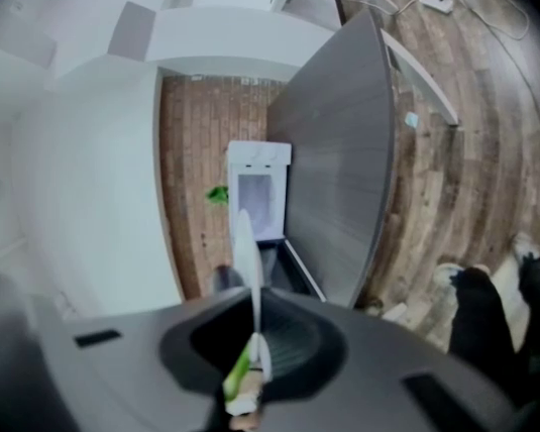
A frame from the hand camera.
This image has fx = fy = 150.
the surface at x=186, y=217 camera depth = 36 inches
viewer distance to the surface at x=142, y=128 = 23 inches
foreground pick, the surface at x=286, y=102 vs the surface at x=169, y=182 = the surface at x=286, y=102
the surface at x=382, y=145 distance from viewpoint = 9 inches
distance from camera to the surface at x=130, y=163 = 24 inches
real distance the surface at x=169, y=182 to the surface at x=130, y=163 = 10 inches
